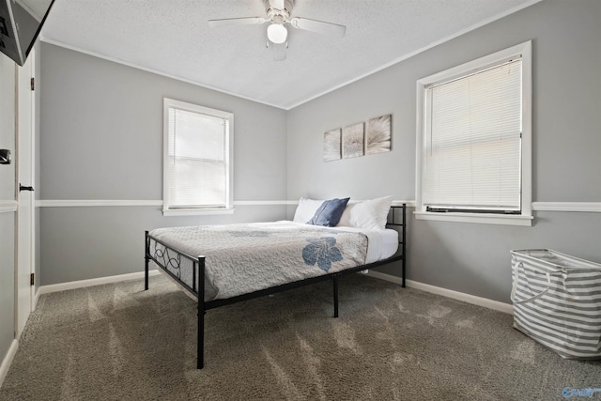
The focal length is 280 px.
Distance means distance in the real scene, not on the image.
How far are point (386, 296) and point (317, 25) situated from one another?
8.26 ft

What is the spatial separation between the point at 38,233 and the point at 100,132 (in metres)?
1.19

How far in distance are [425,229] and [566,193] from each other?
115cm

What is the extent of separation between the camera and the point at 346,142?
3758 millimetres

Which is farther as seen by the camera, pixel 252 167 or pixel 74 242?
pixel 252 167

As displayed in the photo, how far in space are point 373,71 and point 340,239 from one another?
2.24 meters

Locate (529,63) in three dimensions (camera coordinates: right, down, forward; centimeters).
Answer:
(187, -112, 228)

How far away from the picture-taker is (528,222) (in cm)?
228

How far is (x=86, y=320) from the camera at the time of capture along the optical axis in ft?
7.11

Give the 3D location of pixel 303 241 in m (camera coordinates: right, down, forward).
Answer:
(0.03, 0.32, 2.19)

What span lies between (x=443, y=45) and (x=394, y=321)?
271cm

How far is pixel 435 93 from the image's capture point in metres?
2.96

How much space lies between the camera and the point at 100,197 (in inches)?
122

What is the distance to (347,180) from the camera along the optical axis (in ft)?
12.4

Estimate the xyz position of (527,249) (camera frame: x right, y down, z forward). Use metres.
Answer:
(1.84, 0.40, 2.27)

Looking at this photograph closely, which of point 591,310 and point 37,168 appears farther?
point 37,168

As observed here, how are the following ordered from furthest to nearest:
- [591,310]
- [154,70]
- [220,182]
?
[220,182]
[154,70]
[591,310]

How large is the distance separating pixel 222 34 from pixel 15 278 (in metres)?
2.52

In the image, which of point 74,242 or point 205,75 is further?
point 205,75

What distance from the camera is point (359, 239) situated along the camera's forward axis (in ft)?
8.41

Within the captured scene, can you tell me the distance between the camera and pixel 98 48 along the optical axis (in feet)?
9.72

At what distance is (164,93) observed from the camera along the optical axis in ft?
11.6

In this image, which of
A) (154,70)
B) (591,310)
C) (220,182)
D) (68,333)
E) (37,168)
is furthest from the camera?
(220,182)
